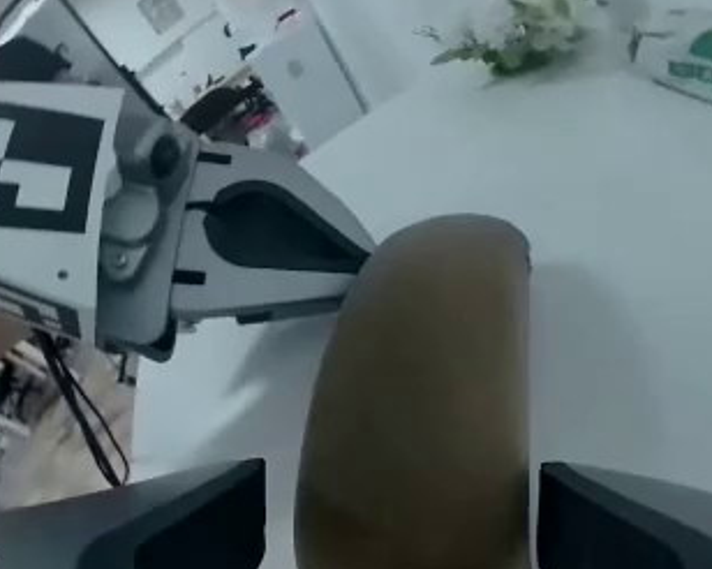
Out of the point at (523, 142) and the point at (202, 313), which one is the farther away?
the point at (523, 142)
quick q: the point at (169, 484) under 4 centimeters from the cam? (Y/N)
N
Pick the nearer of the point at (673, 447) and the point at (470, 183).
the point at (673, 447)
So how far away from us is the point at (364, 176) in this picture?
30 centimeters
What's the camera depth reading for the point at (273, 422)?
19 centimeters
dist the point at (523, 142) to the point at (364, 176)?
14 centimeters
